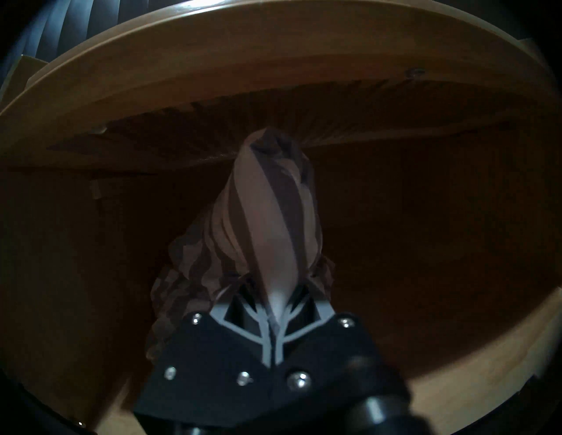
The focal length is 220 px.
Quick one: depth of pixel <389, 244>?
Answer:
27.9 cm.
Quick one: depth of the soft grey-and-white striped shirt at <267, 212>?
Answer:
9.4 cm.
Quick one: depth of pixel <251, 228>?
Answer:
9.5 cm.
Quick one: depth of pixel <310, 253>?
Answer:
10.6 cm.
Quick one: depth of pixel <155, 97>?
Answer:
6.1 cm.
